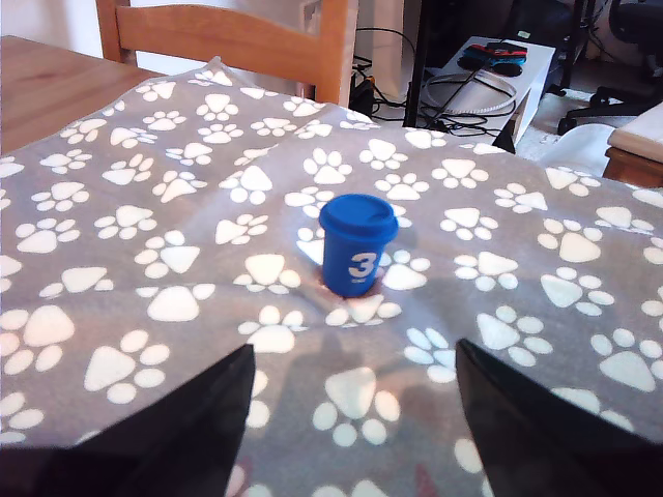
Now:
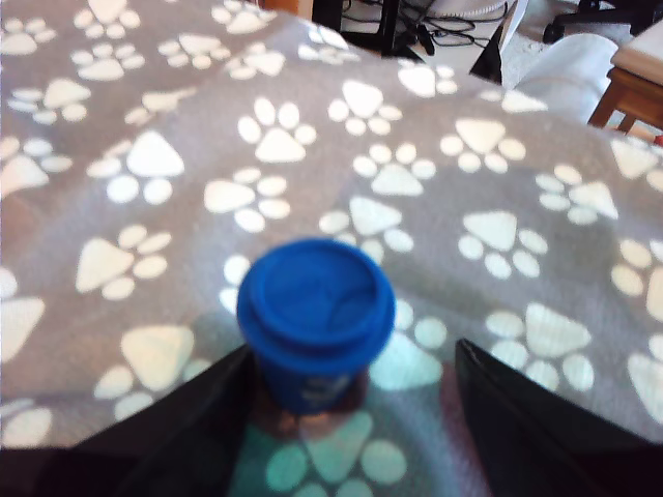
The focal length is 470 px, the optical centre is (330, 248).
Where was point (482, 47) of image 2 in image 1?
[494, 136]
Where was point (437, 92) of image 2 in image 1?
[431, 145]
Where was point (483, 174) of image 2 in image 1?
[459, 189]
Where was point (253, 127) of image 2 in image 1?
[312, 165]
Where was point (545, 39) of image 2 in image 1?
[560, 132]
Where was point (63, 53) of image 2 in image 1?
[192, 129]
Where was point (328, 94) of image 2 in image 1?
[360, 147]
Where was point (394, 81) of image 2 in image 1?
[402, 139]
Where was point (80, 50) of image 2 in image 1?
[202, 127]
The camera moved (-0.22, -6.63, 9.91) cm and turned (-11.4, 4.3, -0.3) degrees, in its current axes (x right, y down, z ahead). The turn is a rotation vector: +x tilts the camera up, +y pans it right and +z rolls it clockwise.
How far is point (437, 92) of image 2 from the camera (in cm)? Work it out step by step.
In image 1: (431, 145)
Lens distortion: small
Without the rotation = (431, 145) rotated by (11.4, -4.3, 0.3) degrees = (401, 44)
Parallax in y = 44 - 92 = -48 px
Pixels from centre = 44 - 248 = -204 px
Depth = (focal length * move down - pixels from centre * move ahead) / parallax = (470 * (-6.63) - (-204) * 9.91) / (-48) = (-3116.1 - (-2021.64)) / (-48) = -1094.46 / (-48) = 22.8 cm
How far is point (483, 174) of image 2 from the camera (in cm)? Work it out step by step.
In image 1: (459, 189)
Lens distortion: small
Without the rotation = (459, 189) rotated by (11.4, -4.3, 0.3) degrees = (427, 93)
Parallax in y = 93 - 174 = -81 px
Pixels from centre = 93 - 248 = -155 px
Depth = (focal length * move down - pixels from centre * move ahead) / parallax = (470 * (-6.63) - (-155) * 9.91) / (-81) = (-3116.1 - (-1536.05)) / (-81) = -1580.05 / (-81) = 19.5 cm
